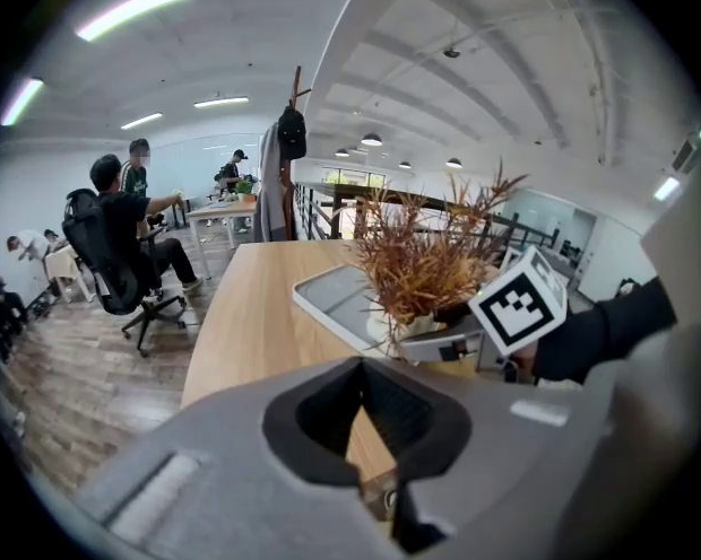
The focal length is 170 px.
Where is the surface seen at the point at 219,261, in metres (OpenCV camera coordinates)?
(-1.764, -0.240, 1.983)

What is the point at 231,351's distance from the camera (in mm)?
257

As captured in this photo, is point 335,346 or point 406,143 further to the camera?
point 406,143

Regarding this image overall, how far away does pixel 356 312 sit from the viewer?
37.0 cm

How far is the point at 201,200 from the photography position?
344.4 centimetres

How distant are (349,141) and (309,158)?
4.960 feet

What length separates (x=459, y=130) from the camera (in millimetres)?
3562

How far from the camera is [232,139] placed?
310.6 cm

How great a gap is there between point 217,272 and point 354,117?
554.1 cm

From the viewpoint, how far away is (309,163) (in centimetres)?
513.6

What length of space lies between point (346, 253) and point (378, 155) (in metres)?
6.294

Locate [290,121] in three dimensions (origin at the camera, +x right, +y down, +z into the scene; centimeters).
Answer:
(-31.2, -79.9, 64.1)

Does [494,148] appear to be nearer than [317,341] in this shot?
No

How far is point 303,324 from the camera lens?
33.9 cm

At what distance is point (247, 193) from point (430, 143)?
614.4 centimetres

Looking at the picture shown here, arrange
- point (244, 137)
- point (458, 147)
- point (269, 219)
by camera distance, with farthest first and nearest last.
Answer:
point (458, 147)
point (244, 137)
point (269, 219)

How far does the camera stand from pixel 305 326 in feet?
1.100

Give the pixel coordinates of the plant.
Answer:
(421, 264)
